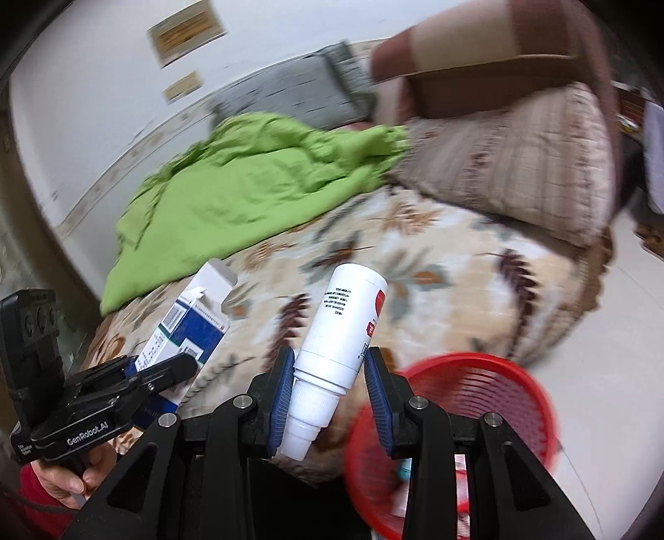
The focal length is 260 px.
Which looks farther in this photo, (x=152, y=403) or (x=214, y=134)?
(x=214, y=134)

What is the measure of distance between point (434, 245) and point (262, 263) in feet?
1.286

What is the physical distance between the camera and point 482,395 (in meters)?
0.249

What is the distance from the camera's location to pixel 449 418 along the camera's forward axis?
0.237 feet

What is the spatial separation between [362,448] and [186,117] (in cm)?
125.5

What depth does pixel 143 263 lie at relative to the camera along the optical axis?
0.724 metres

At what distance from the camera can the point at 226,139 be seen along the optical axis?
0.800 meters

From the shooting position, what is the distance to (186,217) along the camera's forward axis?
0.748 meters

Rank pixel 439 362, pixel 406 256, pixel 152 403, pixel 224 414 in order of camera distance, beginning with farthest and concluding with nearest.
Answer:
pixel 406 256 > pixel 439 362 > pixel 152 403 > pixel 224 414

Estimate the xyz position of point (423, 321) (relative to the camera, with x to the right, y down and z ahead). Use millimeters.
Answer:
(123, 44, 310)

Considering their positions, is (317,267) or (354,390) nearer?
(354,390)

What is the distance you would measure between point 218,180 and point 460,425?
93.9 centimetres

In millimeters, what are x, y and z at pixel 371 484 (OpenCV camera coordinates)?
(44, 197, 195)

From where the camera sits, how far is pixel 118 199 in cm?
88.8

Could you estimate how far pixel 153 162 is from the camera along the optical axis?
0.863 metres

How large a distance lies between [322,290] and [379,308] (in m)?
0.312

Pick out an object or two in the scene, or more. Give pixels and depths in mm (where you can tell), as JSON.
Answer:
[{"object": "white plastic bottle", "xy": [344, 324], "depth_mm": 110}, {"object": "red mesh basket", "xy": [489, 382]}, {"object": "striped brown pillow", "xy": [510, 166], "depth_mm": 335}, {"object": "box", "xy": [182, 328], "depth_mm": 157}]

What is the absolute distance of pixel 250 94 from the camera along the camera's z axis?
29.10 inches
